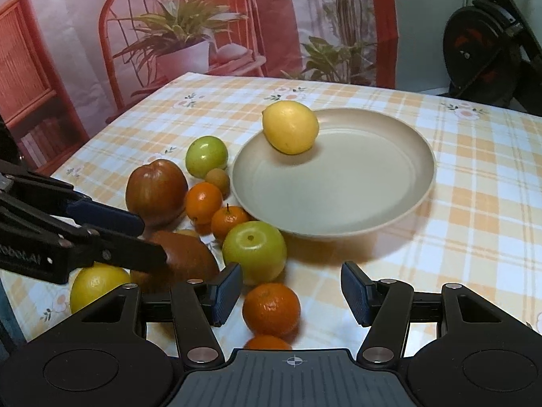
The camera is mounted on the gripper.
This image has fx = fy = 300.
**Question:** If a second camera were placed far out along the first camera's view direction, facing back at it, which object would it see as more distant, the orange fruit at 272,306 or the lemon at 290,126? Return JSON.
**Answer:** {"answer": "the orange fruit"}

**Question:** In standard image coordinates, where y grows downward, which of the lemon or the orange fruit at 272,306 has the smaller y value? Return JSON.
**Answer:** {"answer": "the lemon"}

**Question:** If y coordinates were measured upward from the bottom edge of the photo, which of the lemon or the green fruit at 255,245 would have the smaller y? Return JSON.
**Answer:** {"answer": "the green fruit"}

